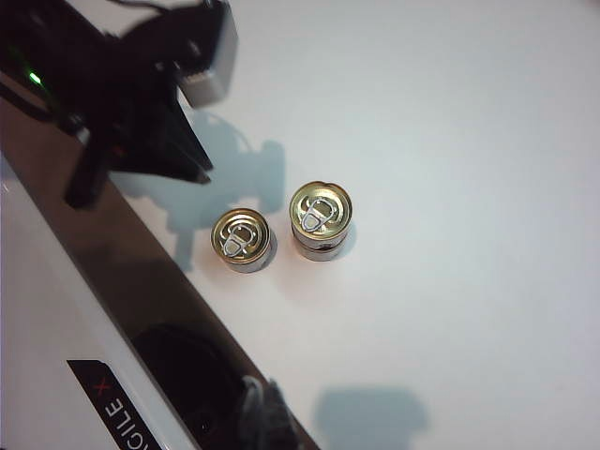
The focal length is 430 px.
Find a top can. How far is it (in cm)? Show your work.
Pixel: (320, 205)
Edge pixels: (321, 182), (321, 248)
Span in the image = 248 − 182 = 66 px
True span ≈ 5.8 cm
Depth = focal length × true span / span in the image = 430 × 5.8 / 66 = 37.8 cm
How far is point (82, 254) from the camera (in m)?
0.427
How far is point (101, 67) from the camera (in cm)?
26.0
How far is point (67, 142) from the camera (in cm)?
47.1
